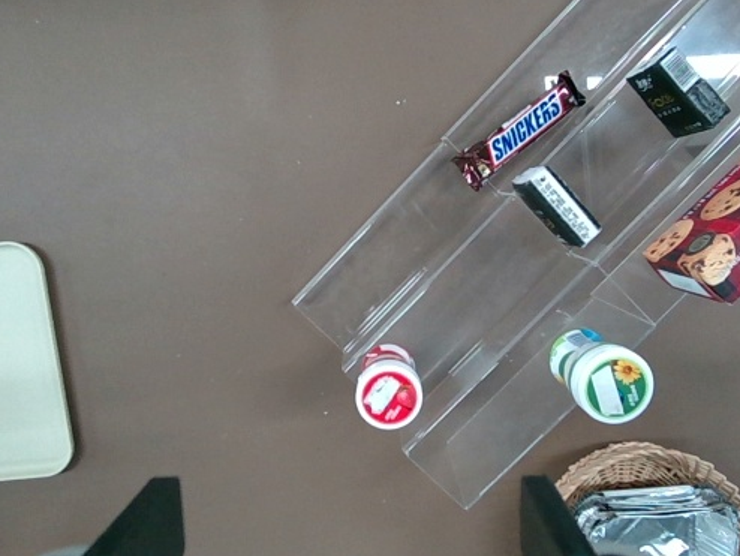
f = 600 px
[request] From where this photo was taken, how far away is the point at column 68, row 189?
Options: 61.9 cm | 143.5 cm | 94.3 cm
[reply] 61.9 cm
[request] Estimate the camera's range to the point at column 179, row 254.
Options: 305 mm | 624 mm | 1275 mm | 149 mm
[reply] 624 mm
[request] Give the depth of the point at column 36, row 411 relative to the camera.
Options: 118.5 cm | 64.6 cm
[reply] 64.6 cm
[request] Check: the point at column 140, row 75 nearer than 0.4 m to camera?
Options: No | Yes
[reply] No
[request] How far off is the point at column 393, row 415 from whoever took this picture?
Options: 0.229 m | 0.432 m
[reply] 0.432 m
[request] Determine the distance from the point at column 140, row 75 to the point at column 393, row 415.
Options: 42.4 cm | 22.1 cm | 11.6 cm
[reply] 42.4 cm
